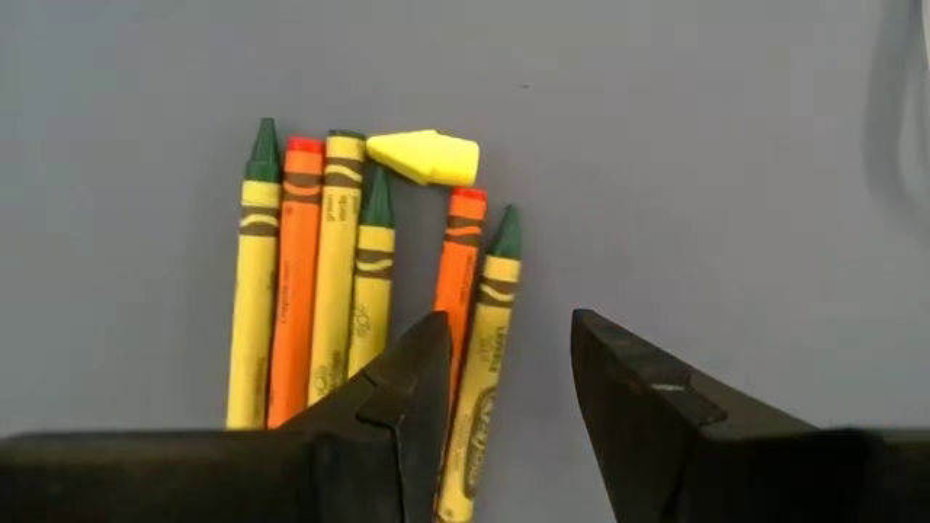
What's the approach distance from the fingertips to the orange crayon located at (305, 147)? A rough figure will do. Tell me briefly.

Approximately 0.01 meters.

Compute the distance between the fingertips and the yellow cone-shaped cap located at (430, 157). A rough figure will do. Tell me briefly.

Estimated at 0.05 meters.

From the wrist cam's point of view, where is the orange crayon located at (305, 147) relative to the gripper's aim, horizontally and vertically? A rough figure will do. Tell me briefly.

Slide 0.05 meters to the left and 0.04 meters up.

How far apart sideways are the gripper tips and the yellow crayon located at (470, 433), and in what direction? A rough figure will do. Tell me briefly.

Approximately 0.01 meters to the left.

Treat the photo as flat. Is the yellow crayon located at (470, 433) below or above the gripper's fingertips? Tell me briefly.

In the photo, the yellow crayon located at (470, 433) is below the gripper's fingertips.

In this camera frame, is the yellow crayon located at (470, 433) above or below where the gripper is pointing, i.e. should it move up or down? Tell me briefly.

I'd say down.

